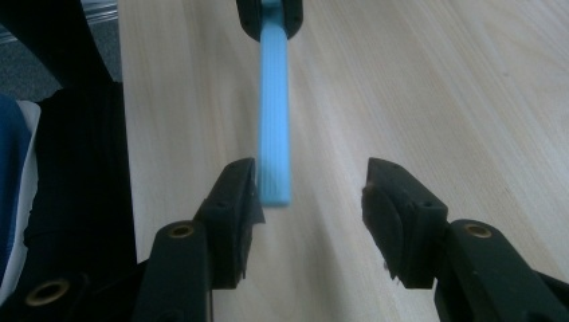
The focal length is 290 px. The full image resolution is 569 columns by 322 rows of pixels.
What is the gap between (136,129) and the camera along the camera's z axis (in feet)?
0.54

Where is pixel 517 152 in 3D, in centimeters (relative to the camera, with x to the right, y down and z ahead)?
(12.9, -0.5, 16.0)

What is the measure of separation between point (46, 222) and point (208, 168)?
134 millimetres

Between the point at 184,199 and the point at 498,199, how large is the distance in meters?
0.16

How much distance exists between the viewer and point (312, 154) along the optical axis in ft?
0.52

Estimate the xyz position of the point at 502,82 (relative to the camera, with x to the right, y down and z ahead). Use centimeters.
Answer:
(13.4, -4.8, 17.8)

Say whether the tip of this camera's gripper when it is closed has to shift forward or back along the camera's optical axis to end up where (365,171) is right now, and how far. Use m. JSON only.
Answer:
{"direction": "forward", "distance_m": 0.043}

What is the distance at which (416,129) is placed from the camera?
0.542 feet

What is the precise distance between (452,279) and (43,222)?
0.795 ft

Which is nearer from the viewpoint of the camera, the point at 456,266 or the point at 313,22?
the point at 456,266

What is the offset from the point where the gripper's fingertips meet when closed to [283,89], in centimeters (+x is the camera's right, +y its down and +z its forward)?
(-0.9, -3.7, 1.1)

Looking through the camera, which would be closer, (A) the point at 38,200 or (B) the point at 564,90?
(B) the point at 564,90

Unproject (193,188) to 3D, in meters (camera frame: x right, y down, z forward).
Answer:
(-0.047, 0.015, 0.153)

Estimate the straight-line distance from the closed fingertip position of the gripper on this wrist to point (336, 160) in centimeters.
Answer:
5.0

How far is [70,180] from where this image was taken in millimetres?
213

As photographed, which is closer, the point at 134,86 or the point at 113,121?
the point at 134,86

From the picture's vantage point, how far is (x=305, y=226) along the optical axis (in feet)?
0.47

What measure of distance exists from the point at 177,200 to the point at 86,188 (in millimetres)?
110

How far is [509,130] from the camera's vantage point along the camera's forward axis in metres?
0.17

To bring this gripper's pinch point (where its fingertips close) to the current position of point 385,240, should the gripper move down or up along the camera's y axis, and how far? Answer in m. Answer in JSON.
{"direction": "down", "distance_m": 0.017}

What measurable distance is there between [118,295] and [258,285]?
8.4 cm

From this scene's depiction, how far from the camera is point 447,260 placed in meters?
0.07

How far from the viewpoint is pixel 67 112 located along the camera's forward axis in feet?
0.79

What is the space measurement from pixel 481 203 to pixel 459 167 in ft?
0.07

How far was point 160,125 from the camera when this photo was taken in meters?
0.17

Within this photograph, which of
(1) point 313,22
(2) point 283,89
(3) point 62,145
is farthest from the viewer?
(3) point 62,145

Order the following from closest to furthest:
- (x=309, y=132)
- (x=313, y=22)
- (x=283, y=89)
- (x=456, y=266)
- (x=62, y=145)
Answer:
(x=456, y=266)
(x=283, y=89)
(x=309, y=132)
(x=313, y=22)
(x=62, y=145)
